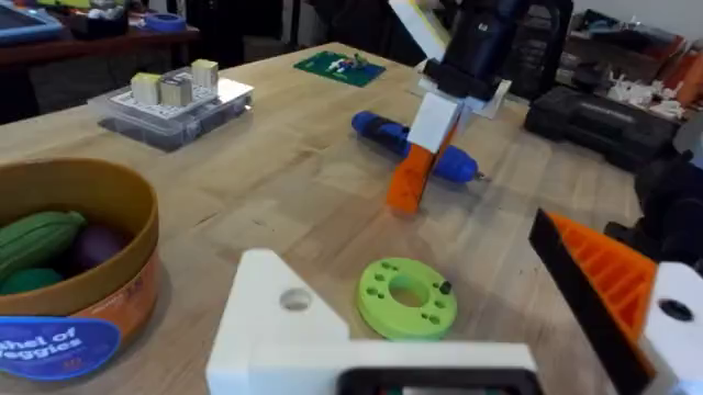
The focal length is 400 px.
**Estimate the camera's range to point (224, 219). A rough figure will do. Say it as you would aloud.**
Seventeen inches.

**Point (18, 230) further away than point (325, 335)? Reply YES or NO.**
YES.

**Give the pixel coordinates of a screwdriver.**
(383, 130)

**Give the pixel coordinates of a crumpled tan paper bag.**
No crumpled tan paper bag in this image.

